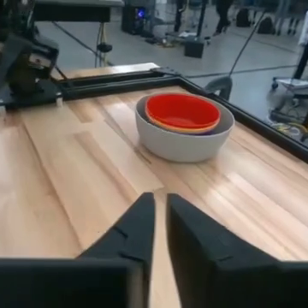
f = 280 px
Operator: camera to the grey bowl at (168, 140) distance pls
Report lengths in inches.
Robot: Approximately 15.9 inches
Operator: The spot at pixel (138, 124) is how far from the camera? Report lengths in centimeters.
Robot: Approximately 43.0 centimeters
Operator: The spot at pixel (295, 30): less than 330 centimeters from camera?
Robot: Nope
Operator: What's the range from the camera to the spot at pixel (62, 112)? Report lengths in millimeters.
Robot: Approximately 522 millimeters
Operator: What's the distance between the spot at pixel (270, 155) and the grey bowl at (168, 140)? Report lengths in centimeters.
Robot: Approximately 19.3 centimeters
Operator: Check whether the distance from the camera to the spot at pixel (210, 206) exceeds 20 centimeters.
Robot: Yep
